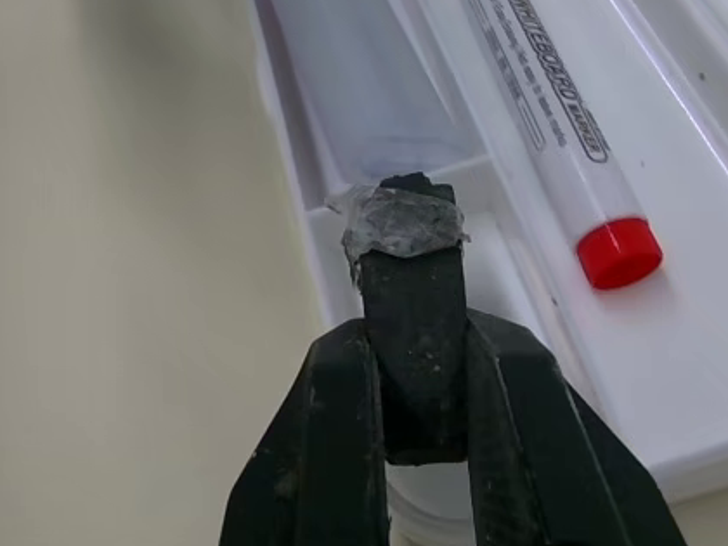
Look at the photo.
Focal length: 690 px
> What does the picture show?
A black gripper with clear tape on it is held over a white compartmented tray, with a red-ended whiteboard marker lying to the right.
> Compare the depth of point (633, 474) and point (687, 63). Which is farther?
point (687, 63)
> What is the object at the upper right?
Marker
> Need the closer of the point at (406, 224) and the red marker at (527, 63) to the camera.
That's the point at (406, 224).
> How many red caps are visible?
There is one red cap.
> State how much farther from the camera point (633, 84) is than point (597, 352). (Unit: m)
About 0.024m.
